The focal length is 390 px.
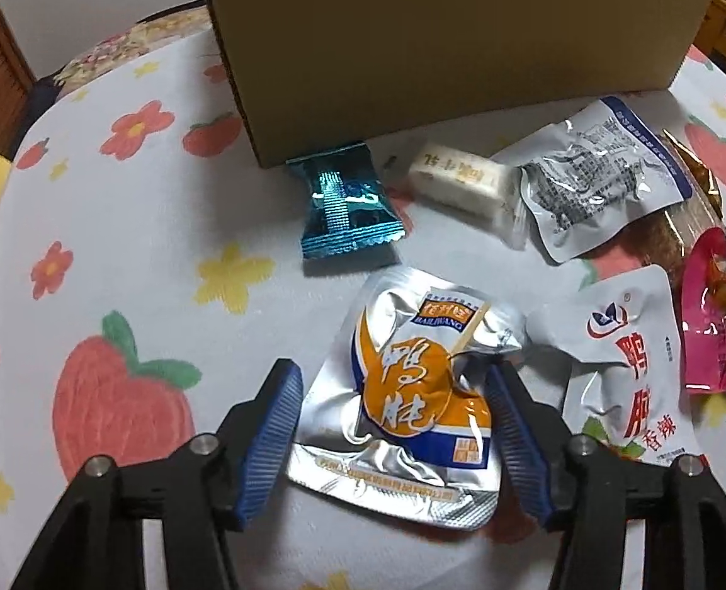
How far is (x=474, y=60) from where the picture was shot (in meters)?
0.146

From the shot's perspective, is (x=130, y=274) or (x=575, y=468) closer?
(x=575, y=468)

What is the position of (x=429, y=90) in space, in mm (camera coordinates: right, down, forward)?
(29, -93, 157)

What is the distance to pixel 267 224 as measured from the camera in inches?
6.18

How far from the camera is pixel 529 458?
0.077 m

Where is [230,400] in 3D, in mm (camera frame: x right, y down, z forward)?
(-46, 37, 125)

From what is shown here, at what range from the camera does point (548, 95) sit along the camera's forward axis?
0.180 m

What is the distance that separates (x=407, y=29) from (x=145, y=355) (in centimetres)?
16.3

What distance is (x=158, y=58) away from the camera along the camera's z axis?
0.243 meters

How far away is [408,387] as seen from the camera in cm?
11.1

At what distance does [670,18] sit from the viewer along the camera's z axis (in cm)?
13.2

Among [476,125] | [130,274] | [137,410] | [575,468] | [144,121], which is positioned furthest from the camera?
[144,121]

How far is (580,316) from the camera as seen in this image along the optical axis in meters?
0.117

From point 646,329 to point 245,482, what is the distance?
137mm

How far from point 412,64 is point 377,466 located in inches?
6.02

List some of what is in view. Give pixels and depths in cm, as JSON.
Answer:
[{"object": "grey pouch", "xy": [601, 180], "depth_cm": 13.2}, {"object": "white bar", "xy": [461, 177], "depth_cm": 14.3}, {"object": "upright cardboard box", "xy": [447, 14], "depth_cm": 12.1}, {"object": "silver-and-orange pouch", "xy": [409, 398], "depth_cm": 10.9}, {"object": "fruit-print worktop", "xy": [145, 241], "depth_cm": 15.8}, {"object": "pink pack", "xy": [714, 317], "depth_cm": 10.5}]

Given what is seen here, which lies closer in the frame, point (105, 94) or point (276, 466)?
point (276, 466)

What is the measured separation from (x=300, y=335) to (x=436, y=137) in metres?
0.114
